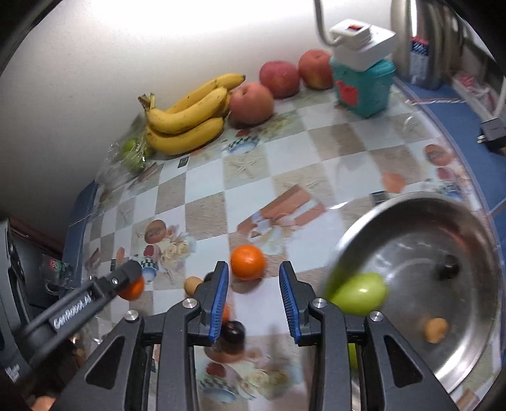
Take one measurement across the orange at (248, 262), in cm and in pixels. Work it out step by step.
Actual span ≈ 3.5 cm
Edges: (248, 244), (248, 280)
Span in the image = 280 - 244 = 36 px
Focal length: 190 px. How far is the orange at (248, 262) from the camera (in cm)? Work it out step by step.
Distance = focal length * actual span / span in the image = 190 * 3.5 / 36 = 18.5 cm
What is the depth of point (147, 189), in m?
0.33
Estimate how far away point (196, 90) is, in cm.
29.0
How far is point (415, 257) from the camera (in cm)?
14.6
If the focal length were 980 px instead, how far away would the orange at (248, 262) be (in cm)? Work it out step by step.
Distance = focal length * actual span / span in the image = 980 * 3.5 / 36 = 95.3 cm
